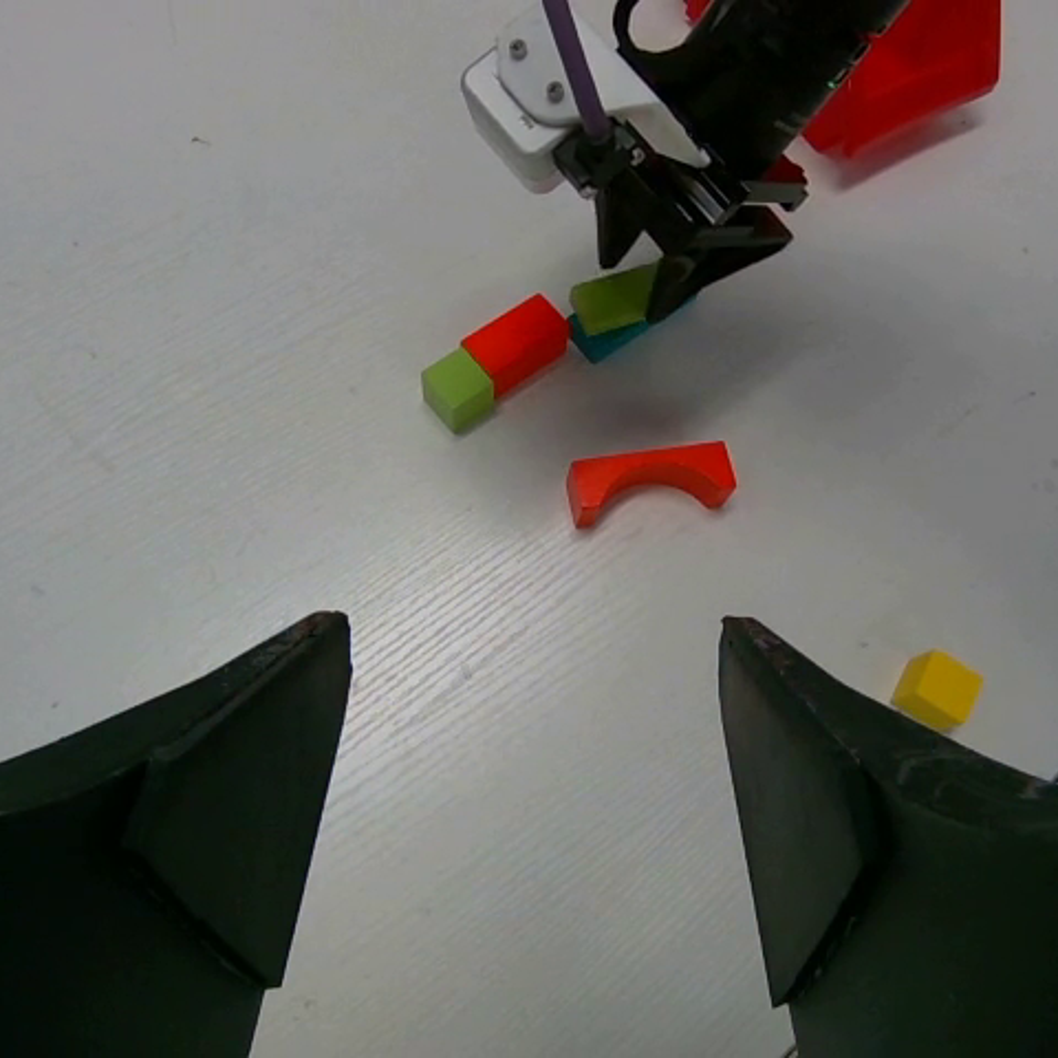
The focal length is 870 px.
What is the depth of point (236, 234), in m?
0.450
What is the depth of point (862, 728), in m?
0.093
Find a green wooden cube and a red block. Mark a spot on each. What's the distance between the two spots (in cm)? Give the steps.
Green wooden cube: at (457, 386), depth ≈ 40.6 cm
Red block: at (525, 340), depth ≈ 42.0 cm
Offset in the image plane ≈ 4.0 cm
Depth offset = 42.0 - 40.6 = 1.4 cm
Total distance = √(offset in the image plane² + depth offset²) = √(4.0² + 1.4²) = 4.2 cm
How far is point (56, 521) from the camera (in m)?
0.387
